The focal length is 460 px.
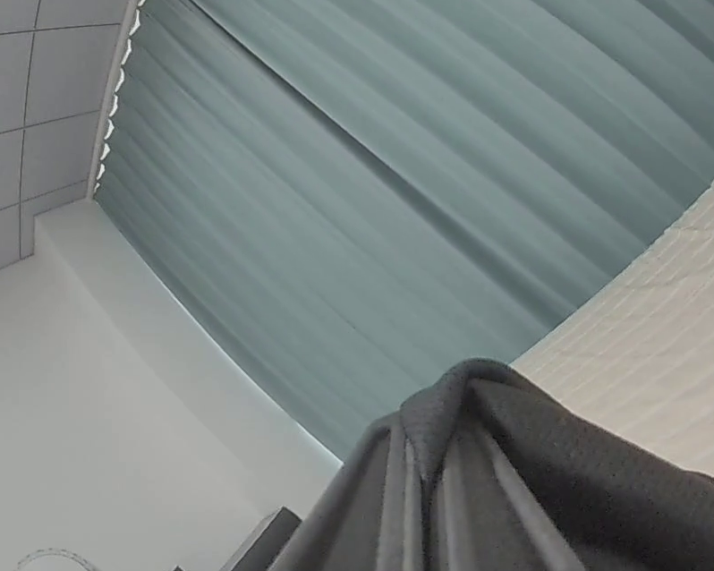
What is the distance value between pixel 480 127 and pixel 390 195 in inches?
19.14

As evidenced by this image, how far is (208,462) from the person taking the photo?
286.6cm

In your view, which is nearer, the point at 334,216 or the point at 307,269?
the point at 334,216

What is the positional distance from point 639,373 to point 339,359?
1836 mm

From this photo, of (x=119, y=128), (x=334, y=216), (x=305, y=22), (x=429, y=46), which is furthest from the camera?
(x=119, y=128)

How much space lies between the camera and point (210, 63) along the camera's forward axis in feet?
6.760

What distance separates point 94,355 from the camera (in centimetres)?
290.6

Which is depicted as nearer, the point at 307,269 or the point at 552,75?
the point at 552,75

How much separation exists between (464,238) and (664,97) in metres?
0.911

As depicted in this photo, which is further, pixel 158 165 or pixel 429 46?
pixel 158 165

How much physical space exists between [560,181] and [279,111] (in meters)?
1.248

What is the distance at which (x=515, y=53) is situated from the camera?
4.500 feet

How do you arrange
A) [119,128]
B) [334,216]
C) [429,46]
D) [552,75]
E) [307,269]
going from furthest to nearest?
1. [119,128]
2. [307,269]
3. [334,216]
4. [429,46]
5. [552,75]

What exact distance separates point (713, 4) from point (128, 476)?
11.628 feet

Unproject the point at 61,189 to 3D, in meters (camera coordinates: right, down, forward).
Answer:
(-2.010, -0.555, 2.838)

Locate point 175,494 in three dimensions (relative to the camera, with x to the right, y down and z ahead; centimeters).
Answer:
(-107.9, 126.8, 269.2)

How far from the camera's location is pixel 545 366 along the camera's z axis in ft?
4.227

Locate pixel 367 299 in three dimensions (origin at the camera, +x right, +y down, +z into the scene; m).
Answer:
(0.048, 0.068, 2.230)

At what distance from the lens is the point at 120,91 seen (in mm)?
2511

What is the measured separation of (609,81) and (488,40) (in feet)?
1.444

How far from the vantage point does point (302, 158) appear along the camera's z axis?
2.035m

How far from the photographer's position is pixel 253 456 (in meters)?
2.741

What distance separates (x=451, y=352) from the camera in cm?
211.8
